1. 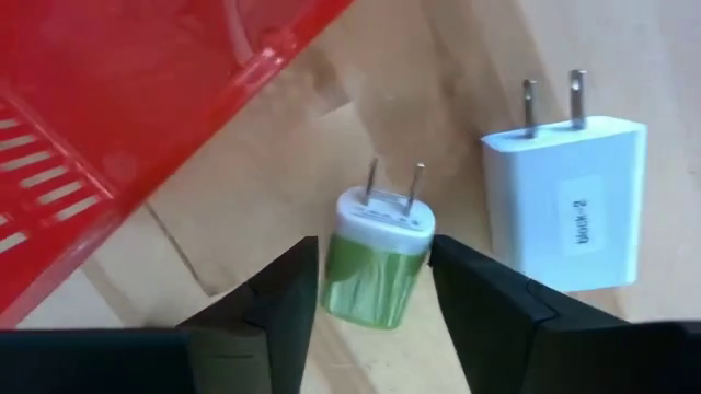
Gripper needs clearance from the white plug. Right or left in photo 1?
Left
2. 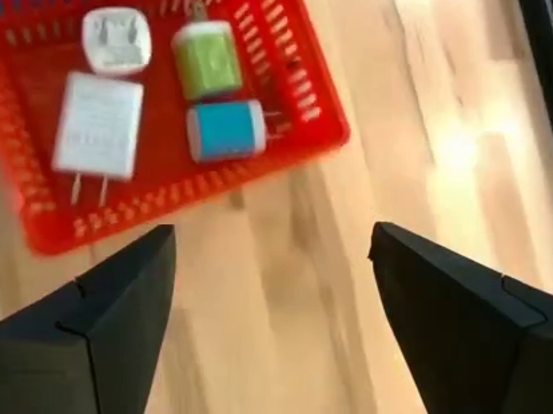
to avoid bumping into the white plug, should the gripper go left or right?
Right
